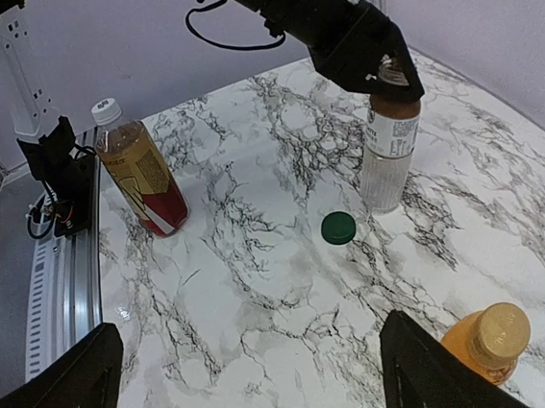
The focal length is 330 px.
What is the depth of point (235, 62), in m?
0.716
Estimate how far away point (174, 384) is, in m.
0.277
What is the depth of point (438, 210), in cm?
34.8
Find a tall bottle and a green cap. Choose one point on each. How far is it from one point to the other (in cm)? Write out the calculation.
Tall bottle: at (131, 157), depth ≈ 34.2 cm
Green cap: at (338, 229), depth ≈ 35.6 cm
Offset in the image plane ≈ 24.0 cm
Depth offset = 35.6 - 34.2 = 1.4 cm
Straight-line distance = sqrt(offset in the image plane^2 + depth offset^2) = sqrt(24.0^2 + 1.4^2) = 24.0 cm
